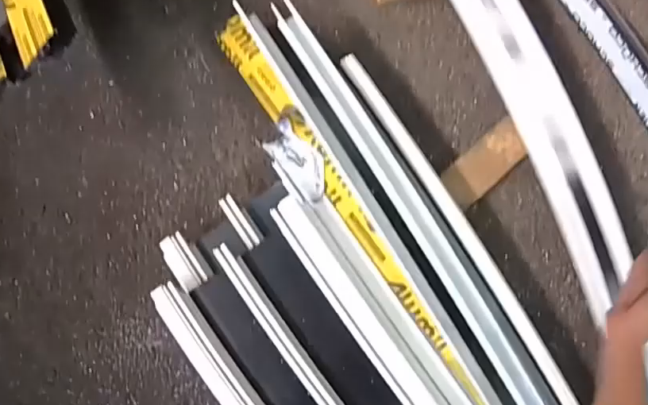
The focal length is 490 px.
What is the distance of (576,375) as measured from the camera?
78.5 cm

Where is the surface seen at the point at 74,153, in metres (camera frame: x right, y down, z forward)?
(-0.479, -0.094, 0.845)

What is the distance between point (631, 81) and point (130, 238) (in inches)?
35.70

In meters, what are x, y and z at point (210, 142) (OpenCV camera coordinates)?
(-0.197, -0.104, 0.829)

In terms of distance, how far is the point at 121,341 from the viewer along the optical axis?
2.650 ft

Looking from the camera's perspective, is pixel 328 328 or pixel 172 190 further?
pixel 172 190

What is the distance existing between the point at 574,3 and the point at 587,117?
22.6cm

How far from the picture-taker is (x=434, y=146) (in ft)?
2.638

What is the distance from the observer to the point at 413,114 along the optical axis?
0.817 m

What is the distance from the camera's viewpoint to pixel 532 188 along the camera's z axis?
2.605 ft

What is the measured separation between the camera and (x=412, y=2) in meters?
0.832

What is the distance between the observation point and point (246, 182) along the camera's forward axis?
32.42 inches

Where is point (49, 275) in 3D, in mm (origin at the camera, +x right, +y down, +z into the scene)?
(-528, 139, 826)

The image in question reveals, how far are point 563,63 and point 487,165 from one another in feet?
0.901

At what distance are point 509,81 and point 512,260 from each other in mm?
308

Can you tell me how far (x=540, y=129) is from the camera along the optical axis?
24.99 inches

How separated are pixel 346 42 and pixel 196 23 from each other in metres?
0.286

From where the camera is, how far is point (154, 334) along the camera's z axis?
31.59 inches

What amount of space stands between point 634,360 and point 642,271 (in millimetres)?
144

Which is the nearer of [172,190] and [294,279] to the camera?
[294,279]
